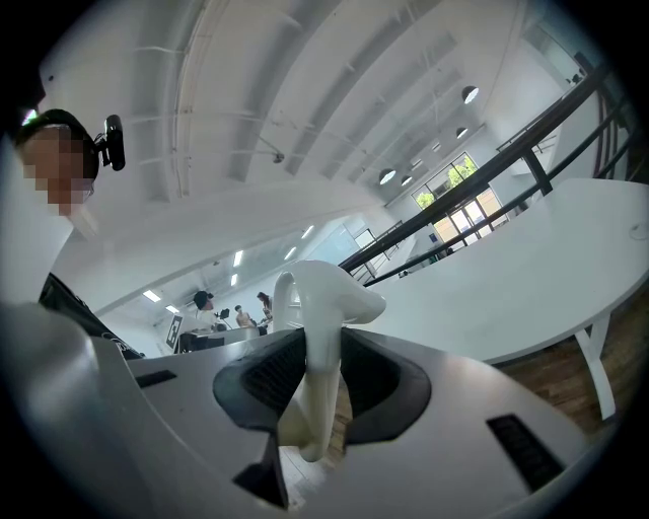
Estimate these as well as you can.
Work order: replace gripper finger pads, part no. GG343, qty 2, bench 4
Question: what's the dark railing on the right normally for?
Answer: It keeps people from falling over an edge.

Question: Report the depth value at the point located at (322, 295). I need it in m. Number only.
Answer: 0.11

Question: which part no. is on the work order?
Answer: GG343

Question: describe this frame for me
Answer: A wrist-camera view of a gripper with a glossy white curved object between its black fingers, in a bright open office with a white table, a dark railing and several people.

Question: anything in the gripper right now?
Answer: a glossy white curved object

